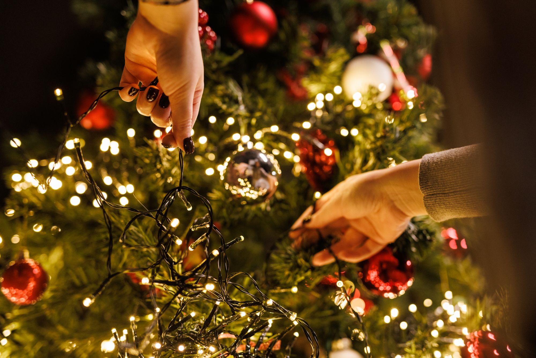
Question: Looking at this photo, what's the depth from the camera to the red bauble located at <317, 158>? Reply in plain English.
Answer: Along the camera's viewing axis, the red bauble located at <317, 158> is 48.0 cm out.

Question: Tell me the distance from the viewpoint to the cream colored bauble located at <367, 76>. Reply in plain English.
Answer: The camera sees the cream colored bauble located at <367, 76> at a depth of 55.6 cm.

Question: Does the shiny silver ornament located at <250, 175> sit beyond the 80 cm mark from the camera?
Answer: No.

